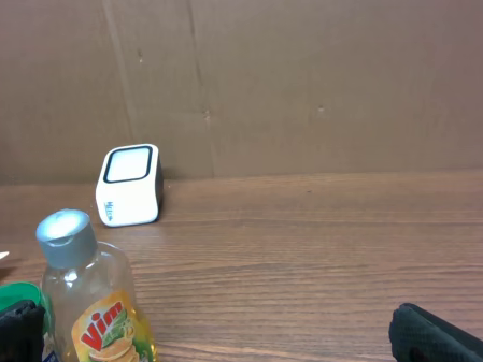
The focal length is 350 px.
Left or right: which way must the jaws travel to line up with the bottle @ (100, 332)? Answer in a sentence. In this image, the bottle @ (100, 332) sits on the gripper's left.
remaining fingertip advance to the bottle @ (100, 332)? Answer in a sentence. Along the gripper's pointing direction, the bottle @ (100, 332) lies ahead of the fingertips by 9.6cm.
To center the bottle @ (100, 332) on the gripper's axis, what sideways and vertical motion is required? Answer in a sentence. To line the gripper up with the bottle @ (100, 332) in its own frame, it should move 8.2cm left and 10.7cm down.
